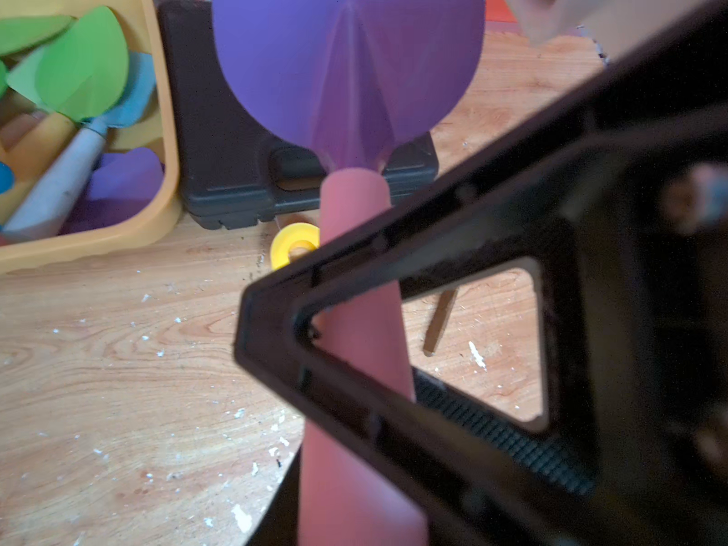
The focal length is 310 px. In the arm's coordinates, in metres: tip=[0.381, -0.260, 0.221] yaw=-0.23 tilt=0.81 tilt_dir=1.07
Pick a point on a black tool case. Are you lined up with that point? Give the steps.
Black tool case: pixel (225, 141)
Where the gripper would land if lowered vertically: (302, 390)
Error right in the image ≈ -0.078 m
Error up in the image ≈ 0.182 m
Image right, in the arm's axes = (cos(yaw), sin(yaw)) = (cos(-0.23), sin(-0.23)) = (0.974, -0.228)
Image up, in the arm's axes = (-sin(yaw), cos(yaw)) = (0.228, 0.974)
Move = error right × image right + error up × image up = -0.078 × (0.974, -0.228) + 0.182 × (0.228, 0.974) = (-0.034, 0.195) m
New position = tip + move = (0.381, -0.260) + (-0.034, 0.195) = (0.347, -0.065) m
Length of the move = √((-0.034)² + 0.195²) = 0.198 m
Lined up (within 0.02 m)? 0.198 ≥ 0.02, so no
